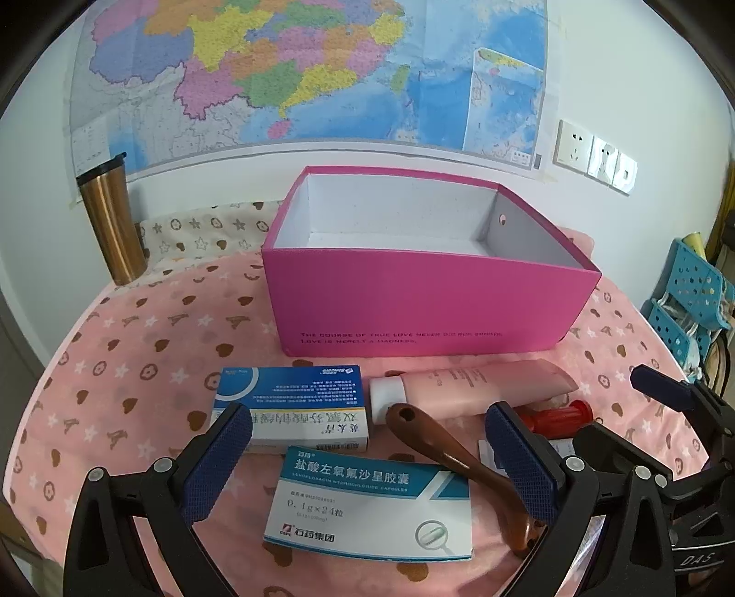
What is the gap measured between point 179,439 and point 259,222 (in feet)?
1.088

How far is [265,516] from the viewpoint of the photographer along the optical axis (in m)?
0.140

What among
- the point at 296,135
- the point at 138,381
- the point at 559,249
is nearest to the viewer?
the point at 138,381

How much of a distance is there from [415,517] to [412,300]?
0.145 metres

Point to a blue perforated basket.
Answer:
[689,299]

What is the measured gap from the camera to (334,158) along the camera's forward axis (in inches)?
14.46

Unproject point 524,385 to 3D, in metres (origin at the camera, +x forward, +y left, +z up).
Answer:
(0.196, -0.123, -0.049)

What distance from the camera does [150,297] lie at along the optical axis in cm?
29.2

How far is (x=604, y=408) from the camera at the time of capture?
0.668 feet

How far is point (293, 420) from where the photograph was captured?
171 mm

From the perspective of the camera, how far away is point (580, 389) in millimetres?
225

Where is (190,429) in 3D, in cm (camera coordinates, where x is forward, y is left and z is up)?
(17.7, 13.8, -8.2)

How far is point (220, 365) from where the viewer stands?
228 mm

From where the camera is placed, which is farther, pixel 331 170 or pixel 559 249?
pixel 331 170

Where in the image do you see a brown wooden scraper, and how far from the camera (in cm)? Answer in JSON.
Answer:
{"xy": [464, 464], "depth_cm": 15.3}

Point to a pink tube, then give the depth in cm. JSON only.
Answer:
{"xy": [473, 391], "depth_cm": 18.6}

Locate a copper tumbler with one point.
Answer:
[113, 221]

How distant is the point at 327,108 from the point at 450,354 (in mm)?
364

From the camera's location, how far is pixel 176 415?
0.601 ft

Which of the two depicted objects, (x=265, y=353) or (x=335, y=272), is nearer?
(x=335, y=272)

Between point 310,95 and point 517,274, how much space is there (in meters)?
0.361
